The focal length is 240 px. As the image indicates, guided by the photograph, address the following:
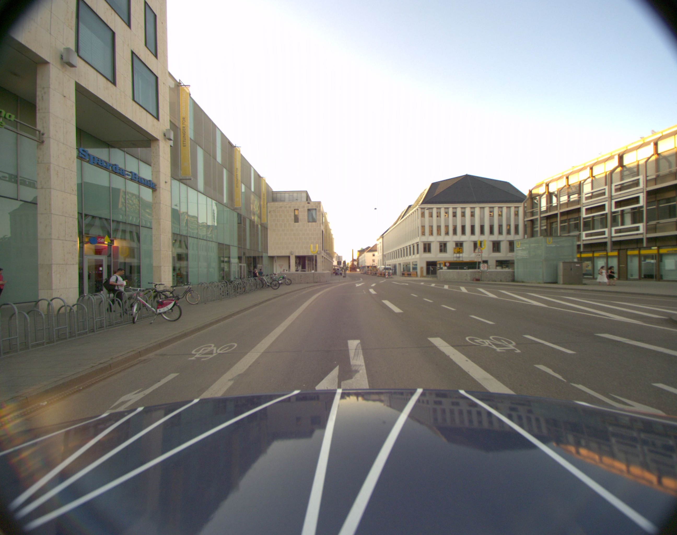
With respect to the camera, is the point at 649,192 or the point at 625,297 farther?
the point at 649,192

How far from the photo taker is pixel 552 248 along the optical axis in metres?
20.3

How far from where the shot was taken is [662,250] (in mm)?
20433

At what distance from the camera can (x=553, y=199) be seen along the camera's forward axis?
99.3ft

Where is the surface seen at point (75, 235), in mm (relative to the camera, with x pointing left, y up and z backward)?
(10338, 1353, -9313)

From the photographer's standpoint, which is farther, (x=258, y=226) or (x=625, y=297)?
(x=258, y=226)

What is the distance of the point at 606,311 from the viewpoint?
7732mm

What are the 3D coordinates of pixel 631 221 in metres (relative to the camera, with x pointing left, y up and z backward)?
(-31.75, 5.29, -25.89)

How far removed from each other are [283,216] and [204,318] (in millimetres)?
37892

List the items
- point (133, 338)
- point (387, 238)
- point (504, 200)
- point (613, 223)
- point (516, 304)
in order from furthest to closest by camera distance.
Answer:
point (387, 238) > point (504, 200) > point (613, 223) > point (516, 304) > point (133, 338)

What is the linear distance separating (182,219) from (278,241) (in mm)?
23401

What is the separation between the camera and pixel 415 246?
151 ft

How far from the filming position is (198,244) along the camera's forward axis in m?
22.6

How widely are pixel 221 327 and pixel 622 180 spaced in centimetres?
3639

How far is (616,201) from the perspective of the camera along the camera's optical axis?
893 inches

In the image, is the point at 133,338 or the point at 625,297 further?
the point at 625,297

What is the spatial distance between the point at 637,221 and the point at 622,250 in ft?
9.42

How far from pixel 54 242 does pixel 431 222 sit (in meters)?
44.9

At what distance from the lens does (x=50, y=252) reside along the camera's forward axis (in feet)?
28.1

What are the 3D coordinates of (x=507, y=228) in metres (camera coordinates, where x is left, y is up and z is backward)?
(-30.57, 7.63, -43.22)

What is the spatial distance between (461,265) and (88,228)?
1592 inches

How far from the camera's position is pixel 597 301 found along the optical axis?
10.2 meters

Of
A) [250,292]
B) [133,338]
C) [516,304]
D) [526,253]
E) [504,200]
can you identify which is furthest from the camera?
[504,200]
